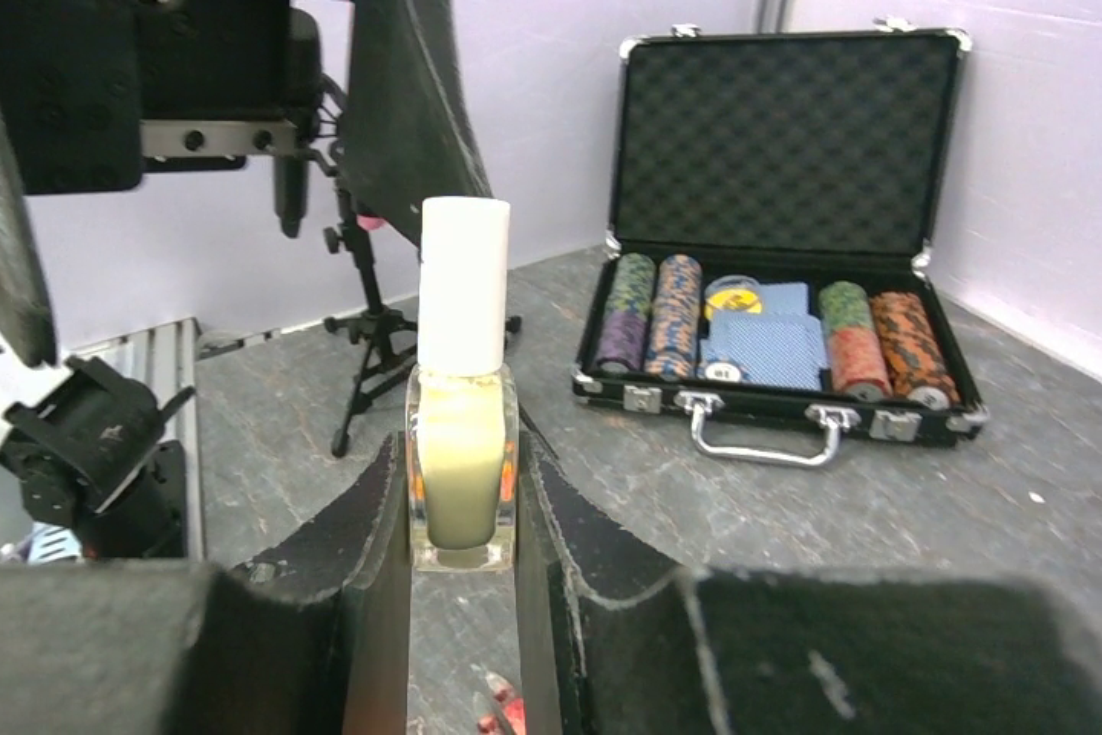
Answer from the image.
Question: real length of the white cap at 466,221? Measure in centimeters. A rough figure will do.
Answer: Roughly 3cm.

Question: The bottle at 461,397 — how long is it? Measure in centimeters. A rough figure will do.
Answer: It comes to about 7cm.

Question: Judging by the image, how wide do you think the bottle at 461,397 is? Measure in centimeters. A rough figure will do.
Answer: Approximately 2cm.

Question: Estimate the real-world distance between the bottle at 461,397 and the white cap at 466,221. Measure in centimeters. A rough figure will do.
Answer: 3cm or so.

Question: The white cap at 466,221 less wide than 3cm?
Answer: Yes.

